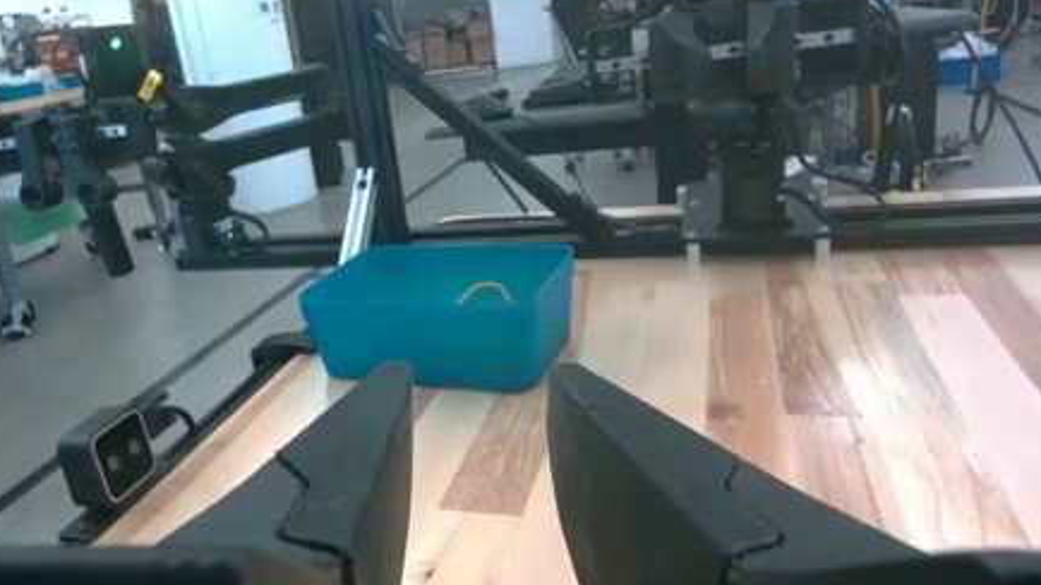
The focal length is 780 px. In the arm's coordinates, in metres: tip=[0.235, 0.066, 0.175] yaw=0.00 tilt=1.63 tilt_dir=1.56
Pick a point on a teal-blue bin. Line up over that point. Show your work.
Teal-blue bin: pixel (456, 310)
Going straight down, the gripper lands: below the picture
Gap right in the picture ≈ 0.004 m
Gap up in the picture ≈ 0.386 m
Picture right, in the arm's axes = (cos(yaw), sin(yaw)) = (cos(0.00), sin(0.00)) = (1.000, 0.000)
Picture up, in the arm's axes = (-sin(yaw), cos(yaw)) = (0.000, 1.000)
Move = gap right · picture right + gap up · picture up = 0.004 · (1.000, 0.000) + 0.386 · (0.000, 1.000) = (0.004, 0.386) m
Target = tip + move = (0.235, 0.066) + (0.004, 0.386) = (0.239, 0.452) m
Distance to move = √(0.004² + 0.386²) = 0.386 m
Already lined up (within 0.02 m)? 0.386 ≥ 0.02, so no
